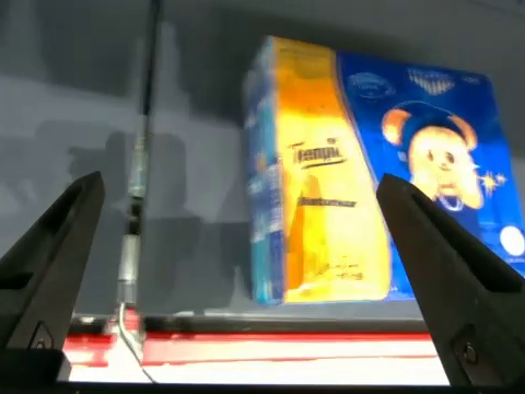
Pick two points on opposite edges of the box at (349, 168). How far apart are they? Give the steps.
Physical size ≈ 16.1 cm
Edge pixels: (246, 174), (509, 159)
Size in pixels = √((509 - 246)² + (174 - 159)²) = 263 px
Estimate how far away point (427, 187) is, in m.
0.199
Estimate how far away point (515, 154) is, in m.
0.299
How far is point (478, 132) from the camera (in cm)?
22.0
